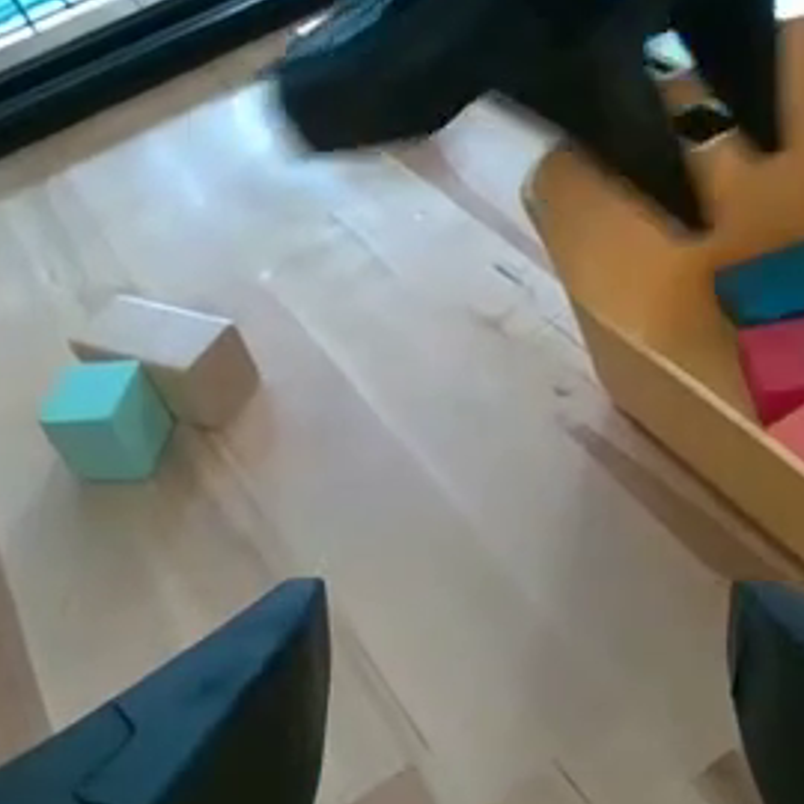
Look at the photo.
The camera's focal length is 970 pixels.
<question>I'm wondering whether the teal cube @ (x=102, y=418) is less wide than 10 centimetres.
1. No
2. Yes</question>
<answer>2</answer>
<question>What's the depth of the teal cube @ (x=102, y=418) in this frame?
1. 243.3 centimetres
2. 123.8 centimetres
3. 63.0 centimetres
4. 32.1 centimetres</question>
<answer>4</answer>
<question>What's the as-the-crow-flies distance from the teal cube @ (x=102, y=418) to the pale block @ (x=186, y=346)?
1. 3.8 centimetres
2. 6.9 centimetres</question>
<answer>1</answer>
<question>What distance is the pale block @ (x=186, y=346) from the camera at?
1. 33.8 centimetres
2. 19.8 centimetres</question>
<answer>1</answer>
